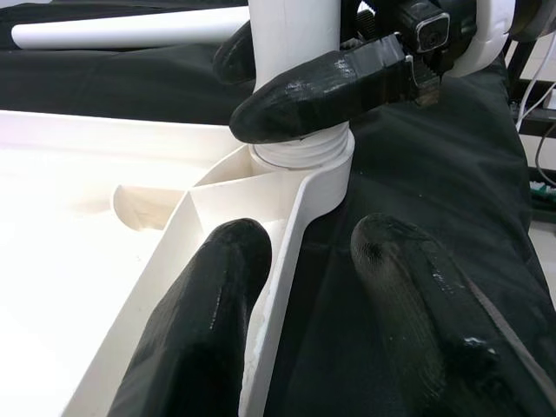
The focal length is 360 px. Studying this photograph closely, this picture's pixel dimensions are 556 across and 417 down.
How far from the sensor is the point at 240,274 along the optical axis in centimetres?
7.2

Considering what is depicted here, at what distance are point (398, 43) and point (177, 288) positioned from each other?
122 millimetres

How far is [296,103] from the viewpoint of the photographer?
14.2 cm

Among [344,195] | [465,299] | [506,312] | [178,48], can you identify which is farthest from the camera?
[178,48]

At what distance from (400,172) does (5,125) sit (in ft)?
0.82

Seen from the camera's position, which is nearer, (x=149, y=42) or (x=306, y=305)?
(x=306, y=305)

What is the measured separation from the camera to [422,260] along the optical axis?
2.72 inches

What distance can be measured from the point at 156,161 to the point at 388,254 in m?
0.18

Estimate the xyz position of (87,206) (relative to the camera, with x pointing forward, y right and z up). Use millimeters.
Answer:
(207, -114, 1)

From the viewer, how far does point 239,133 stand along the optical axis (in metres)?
0.17

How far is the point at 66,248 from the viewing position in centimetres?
18.6

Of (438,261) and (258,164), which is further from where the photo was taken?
(258,164)

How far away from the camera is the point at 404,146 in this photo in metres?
0.23

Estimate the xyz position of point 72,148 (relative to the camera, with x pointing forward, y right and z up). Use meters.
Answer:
(0.224, -0.133, 0.038)

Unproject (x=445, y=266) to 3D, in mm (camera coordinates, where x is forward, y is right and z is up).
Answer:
(67, 31, -11)

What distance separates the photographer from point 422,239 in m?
0.08

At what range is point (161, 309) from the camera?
0.07 meters

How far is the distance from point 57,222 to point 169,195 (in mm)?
74

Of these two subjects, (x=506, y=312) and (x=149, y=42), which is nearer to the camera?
(x=506, y=312)

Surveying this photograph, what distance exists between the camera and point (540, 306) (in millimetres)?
154

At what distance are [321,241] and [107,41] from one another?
0.34 metres

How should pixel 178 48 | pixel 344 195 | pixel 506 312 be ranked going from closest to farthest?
pixel 506 312 → pixel 344 195 → pixel 178 48

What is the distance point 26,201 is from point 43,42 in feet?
0.86
